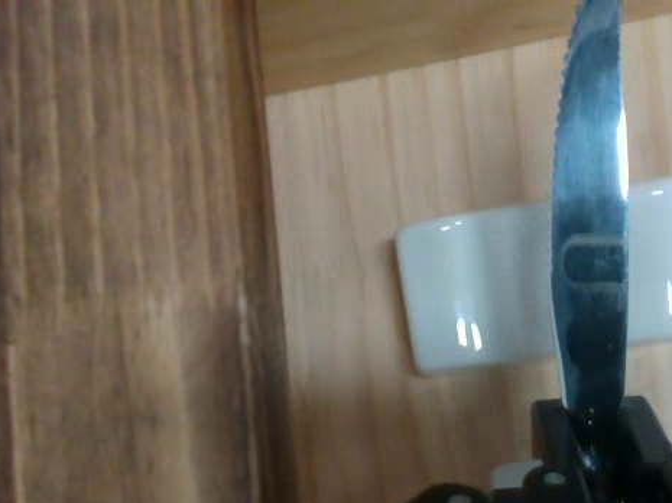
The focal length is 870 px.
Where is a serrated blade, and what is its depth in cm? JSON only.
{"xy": [593, 217], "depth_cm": 17.1}
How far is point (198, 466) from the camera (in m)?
0.157
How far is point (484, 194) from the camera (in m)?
0.258
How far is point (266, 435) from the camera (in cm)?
15.8
